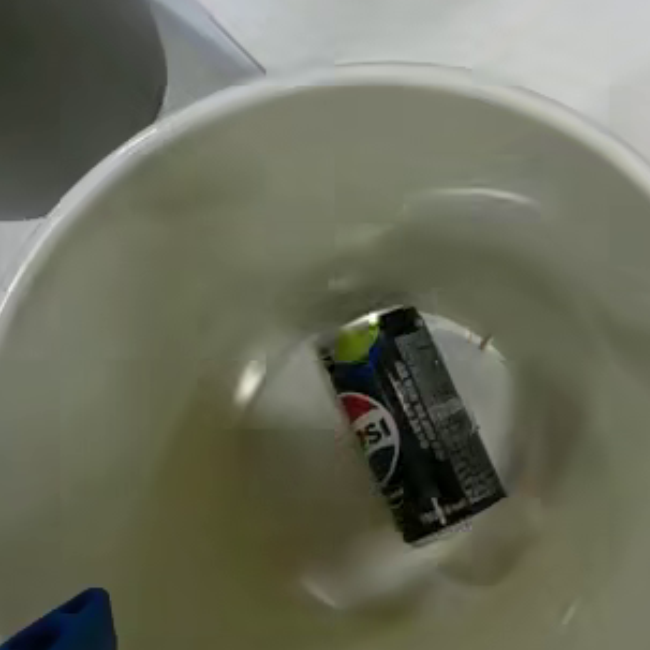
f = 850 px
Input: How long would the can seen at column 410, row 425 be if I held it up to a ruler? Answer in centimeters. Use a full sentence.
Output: At full length, the can seen at column 410, row 425 measures close to 10.4 cm.
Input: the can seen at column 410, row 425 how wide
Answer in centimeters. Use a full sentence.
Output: To grasp the can seen at column 410, row 425, the gripper must open about 5.0 cm.
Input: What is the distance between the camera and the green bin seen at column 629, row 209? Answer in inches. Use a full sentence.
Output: The camera sees the green bin seen at column 629, row 209 at a depth of 9.1 in.
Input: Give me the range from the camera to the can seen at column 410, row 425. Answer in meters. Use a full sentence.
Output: The can seen at column 410, row 425 has a depth from the camera of 0.377 m.
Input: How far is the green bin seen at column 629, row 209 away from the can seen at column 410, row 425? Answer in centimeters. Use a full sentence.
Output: Measured point to point, the green bin seen at column 629, row 209 and the can seen at column 410, row 425 are 17.4 cm apart.
